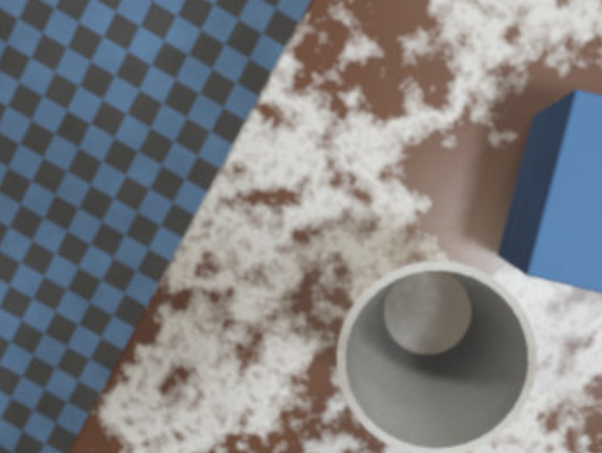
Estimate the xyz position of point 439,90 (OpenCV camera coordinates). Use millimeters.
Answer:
(67, -65, 317)

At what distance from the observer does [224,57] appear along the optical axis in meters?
0.971

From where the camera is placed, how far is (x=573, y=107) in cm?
23.1

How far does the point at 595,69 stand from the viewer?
305 millimetres

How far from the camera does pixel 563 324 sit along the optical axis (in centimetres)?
31.3

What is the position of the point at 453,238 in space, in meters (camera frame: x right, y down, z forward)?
(0.075, 0.006, 0.319)

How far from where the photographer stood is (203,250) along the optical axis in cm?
33.9

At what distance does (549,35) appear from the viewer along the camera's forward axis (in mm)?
308

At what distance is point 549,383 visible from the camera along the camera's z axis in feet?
1.033

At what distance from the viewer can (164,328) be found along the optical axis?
345 mm

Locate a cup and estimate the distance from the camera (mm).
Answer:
(437, 359), 311 mm
